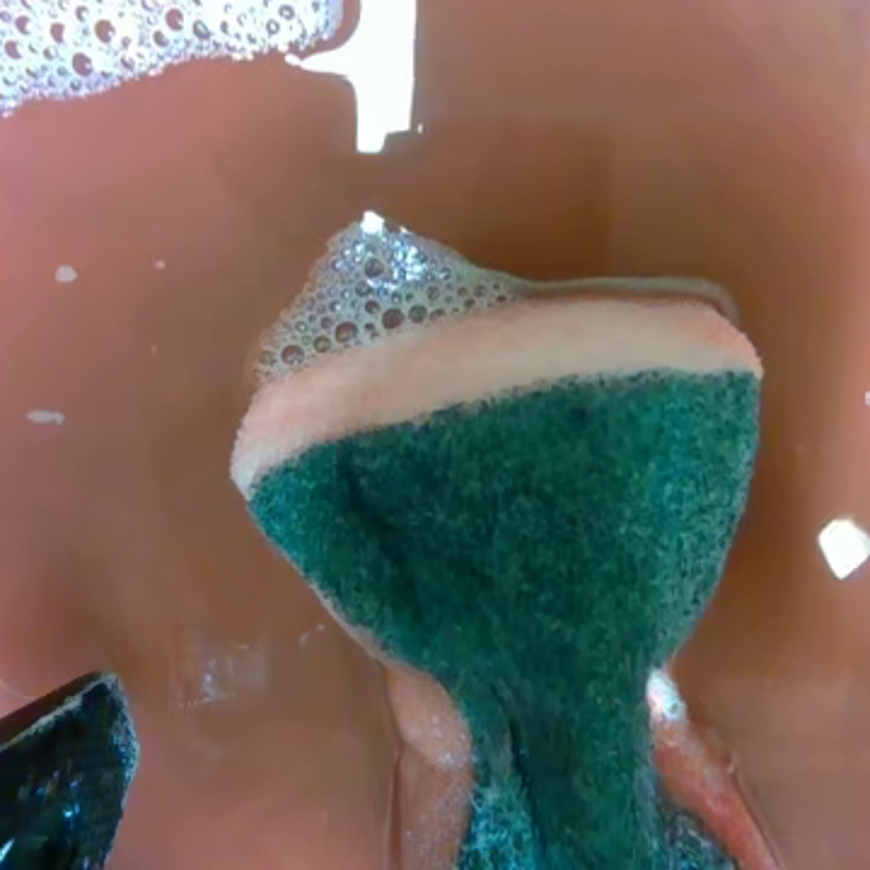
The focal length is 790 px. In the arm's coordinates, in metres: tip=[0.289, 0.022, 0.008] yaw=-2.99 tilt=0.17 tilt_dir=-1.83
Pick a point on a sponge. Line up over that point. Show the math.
Sponge: pixel (513, 544)
Spot straight below the gripper: (501, 719)
Offset right in the image: about 0.000 m
Offset up in the image: about 0.027 m
Image right, in the arm's axes = (cos(yaw), sin(yaw)) = (cos(-2.99), sin(-2.99)) = (-0.989, -0.151)
Image up, in the arm's axes = (-sin(yaw), cos(yaw)) = (0.151, -0.989)
Move = offset right * image right + offset up * image up = 0.000 * (-0.989, -0.151) + 0.027 * (0.151, -0.989) = (0.004, -0.027) m
New position = tip + move = (0.289, 0.022) + (0.004, -0.027) = (0.293, -0.005) m
Distance to move = sqrt(0.004^2 + (-0.027)^2) = 0.027 m
Lined up before moving (within 0.02 m)? 0.027 >= 0.02, so no
